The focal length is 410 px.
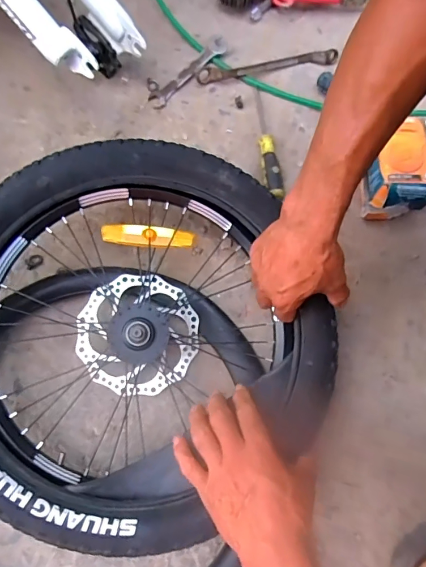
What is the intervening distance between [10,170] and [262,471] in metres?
0.541

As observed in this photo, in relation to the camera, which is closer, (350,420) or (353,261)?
(350,420)

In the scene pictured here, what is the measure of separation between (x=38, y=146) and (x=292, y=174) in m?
0.382

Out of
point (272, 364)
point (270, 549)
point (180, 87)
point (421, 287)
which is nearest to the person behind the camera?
point (270, 549)

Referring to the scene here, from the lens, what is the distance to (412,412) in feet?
1.722

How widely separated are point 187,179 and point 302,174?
0.157 m

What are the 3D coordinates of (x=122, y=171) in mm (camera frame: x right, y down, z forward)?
(-104, -128, 474)

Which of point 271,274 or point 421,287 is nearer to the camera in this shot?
point 271,274

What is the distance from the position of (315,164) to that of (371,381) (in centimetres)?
31.5

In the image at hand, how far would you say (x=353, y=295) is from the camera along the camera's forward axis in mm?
568

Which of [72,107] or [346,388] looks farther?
[72,107]

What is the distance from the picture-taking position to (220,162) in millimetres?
484

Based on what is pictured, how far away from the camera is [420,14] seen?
0.272 m

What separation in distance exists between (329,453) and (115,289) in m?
0.340

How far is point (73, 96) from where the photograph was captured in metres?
0.670

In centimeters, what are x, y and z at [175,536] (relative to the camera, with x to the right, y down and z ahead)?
(-3.9, 26.4, 43.1)

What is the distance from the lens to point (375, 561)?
47.9cm

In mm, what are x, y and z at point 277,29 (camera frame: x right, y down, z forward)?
(107, -424, 689)

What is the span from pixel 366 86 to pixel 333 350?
0.896ft

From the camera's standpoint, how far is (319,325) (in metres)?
0.464

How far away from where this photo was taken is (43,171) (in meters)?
0.463

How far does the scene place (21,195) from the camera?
457 mm

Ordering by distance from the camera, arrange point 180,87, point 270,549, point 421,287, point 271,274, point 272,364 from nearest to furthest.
point 270,549 < point 271,274 < point 272,364 < point 421,287 < point 180,87
